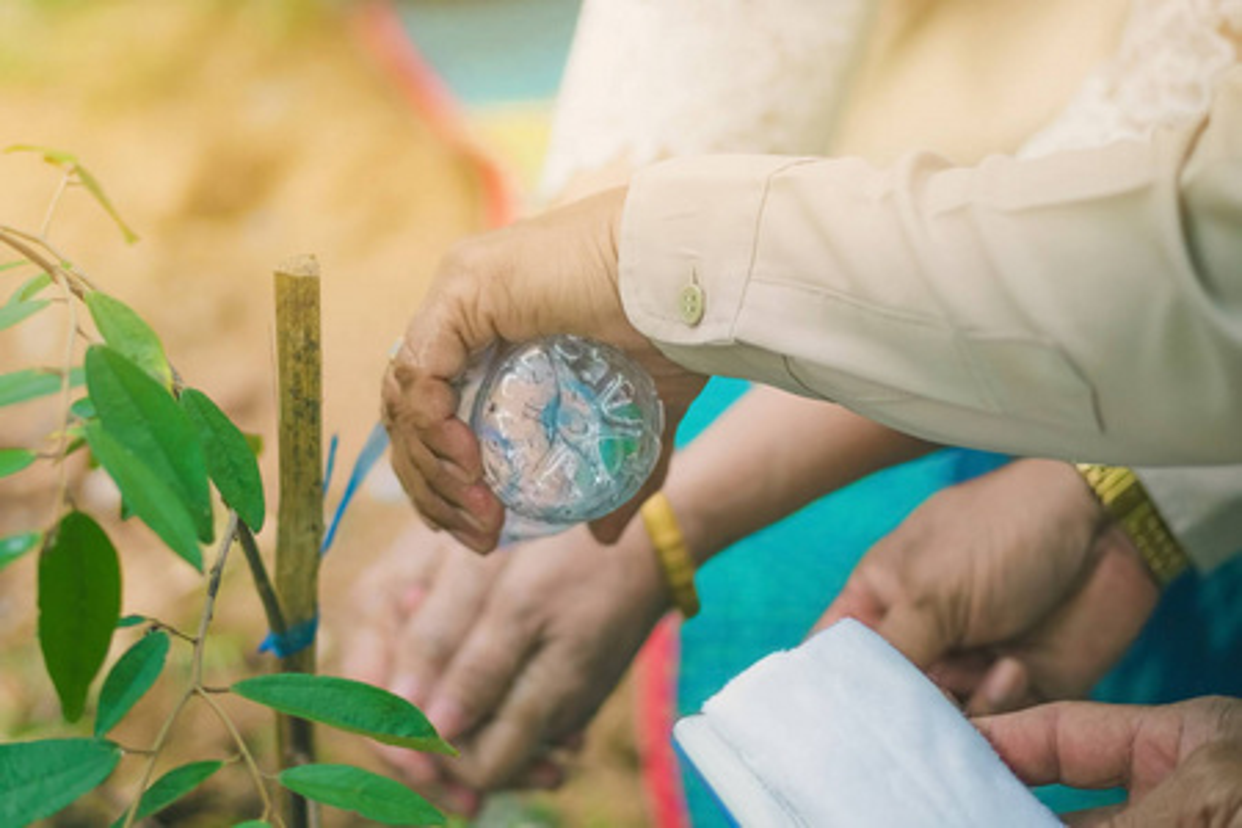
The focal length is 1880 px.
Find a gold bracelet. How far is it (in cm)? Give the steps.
Position in the image: (672, 553)
Endpoints: (652, 495), (691, 616)
Apparent size = sqrt((691 - 652)^2 + (616 - 495)^2) = 127 px
True size ≈ 6.6 cm
Depth = focal length * true size / apparent size = 1880 * 6.6 / 127 = 97.7 cm
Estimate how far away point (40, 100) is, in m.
1.17
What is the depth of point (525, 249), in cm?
76.7
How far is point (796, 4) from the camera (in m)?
1.09
